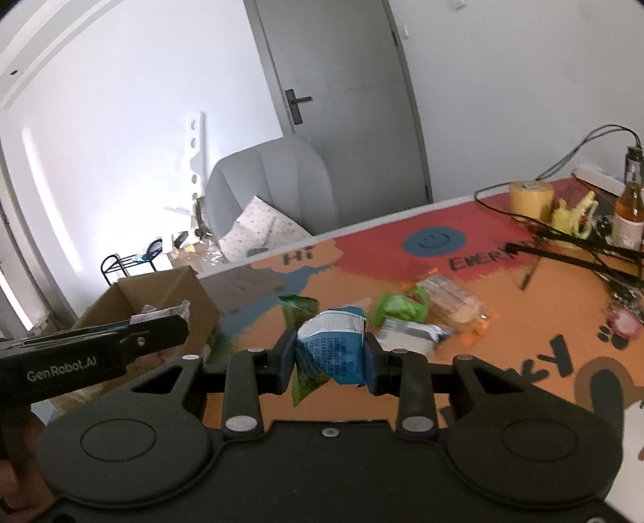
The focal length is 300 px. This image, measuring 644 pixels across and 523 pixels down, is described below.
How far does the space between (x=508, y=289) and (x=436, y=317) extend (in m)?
0.100

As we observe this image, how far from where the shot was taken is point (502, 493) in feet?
0.107

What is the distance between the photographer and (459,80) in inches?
42.75

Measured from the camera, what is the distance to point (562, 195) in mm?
453

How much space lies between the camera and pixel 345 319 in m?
0.135

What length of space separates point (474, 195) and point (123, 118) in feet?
7.121

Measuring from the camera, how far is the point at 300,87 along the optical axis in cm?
161.8

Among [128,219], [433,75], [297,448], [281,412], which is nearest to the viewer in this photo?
[297,448]

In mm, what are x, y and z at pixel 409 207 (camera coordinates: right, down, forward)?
(558, -414, 2063)

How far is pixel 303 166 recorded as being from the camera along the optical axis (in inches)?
40.19

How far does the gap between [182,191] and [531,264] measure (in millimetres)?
2024

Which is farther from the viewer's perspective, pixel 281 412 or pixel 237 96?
pixel 237 96

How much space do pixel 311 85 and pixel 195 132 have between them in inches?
30.81

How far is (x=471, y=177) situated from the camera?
1350 millimetres

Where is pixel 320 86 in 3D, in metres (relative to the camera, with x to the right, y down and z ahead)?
(-0.060, -1.108, 1.626)

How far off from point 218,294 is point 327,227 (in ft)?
2.025

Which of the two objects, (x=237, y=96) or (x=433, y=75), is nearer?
(x=433, y=75)

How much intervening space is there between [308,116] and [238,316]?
64.94 inches

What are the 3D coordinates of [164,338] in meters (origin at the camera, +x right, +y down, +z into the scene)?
(-0.080, 0.035, 0.126)

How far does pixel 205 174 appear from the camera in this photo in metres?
1.765

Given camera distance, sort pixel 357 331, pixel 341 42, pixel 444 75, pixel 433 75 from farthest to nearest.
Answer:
pixel 341 42, pixel 433 75, pixel 444 75, pixel 357 331

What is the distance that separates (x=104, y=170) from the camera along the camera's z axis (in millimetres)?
1674

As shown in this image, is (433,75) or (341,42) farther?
(341,42)
